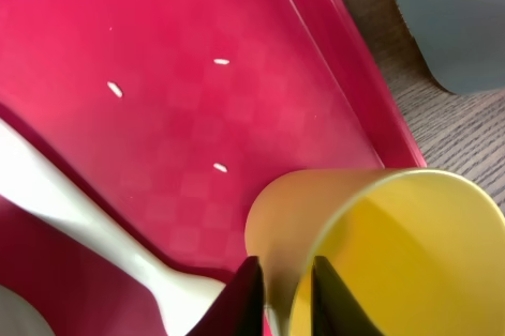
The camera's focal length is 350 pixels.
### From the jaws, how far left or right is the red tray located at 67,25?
Left by 8.6 cm.

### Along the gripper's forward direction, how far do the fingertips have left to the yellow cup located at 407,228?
3.8 cm.

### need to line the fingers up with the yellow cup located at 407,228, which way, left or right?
Right.

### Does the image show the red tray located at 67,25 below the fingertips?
No.

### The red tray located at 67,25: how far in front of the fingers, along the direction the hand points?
7.1 cm.

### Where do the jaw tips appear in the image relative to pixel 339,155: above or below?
Below.

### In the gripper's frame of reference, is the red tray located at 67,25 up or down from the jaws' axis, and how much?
Up by 5.7 cm.

